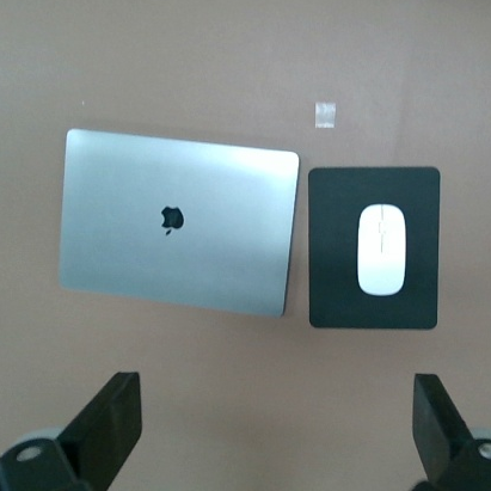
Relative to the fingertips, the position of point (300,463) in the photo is lower.
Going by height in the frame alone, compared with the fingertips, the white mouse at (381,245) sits higher.
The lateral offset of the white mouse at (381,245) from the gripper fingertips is 10 cm to the right.
